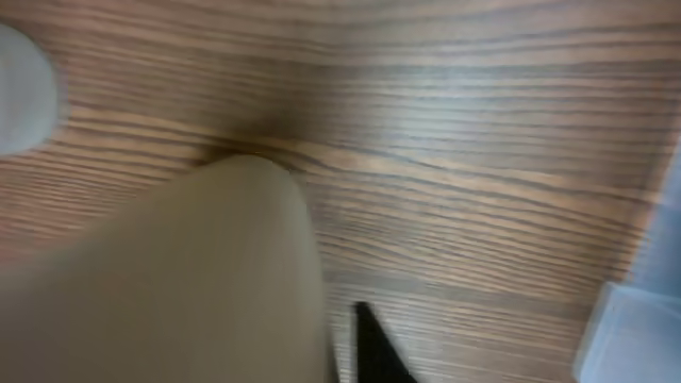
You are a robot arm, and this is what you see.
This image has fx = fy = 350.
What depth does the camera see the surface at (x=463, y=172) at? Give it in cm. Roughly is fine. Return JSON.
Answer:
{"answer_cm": 20}
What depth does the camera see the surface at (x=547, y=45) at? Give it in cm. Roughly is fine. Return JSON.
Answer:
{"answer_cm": 18}
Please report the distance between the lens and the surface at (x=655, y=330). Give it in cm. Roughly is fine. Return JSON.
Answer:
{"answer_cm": 21}
